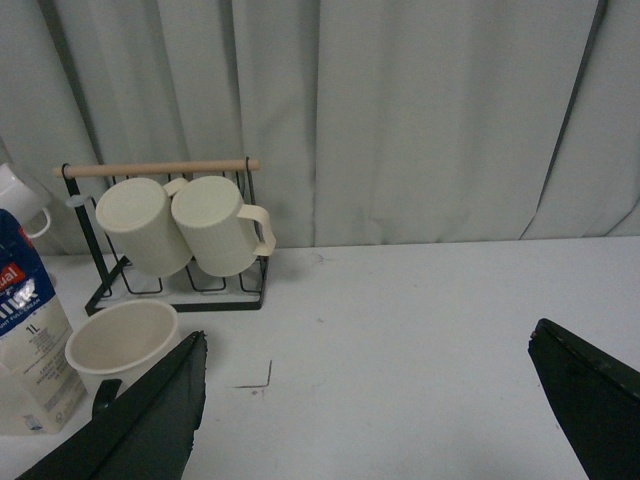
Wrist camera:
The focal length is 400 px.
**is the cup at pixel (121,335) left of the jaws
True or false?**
true

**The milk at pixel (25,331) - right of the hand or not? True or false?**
false

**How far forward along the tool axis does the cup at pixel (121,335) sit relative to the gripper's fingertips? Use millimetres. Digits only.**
220

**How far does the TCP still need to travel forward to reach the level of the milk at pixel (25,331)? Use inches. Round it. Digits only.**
6

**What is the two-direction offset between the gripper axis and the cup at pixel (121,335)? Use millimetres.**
left 208 and down 207

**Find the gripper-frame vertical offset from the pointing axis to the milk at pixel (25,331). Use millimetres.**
down 150

